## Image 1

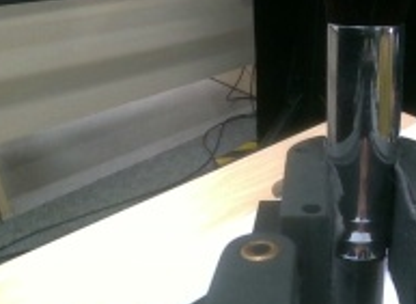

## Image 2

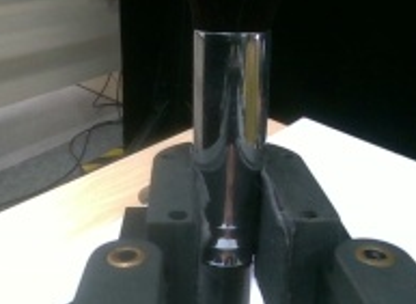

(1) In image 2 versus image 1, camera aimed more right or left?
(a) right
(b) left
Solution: (a)
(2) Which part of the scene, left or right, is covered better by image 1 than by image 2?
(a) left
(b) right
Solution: (a)
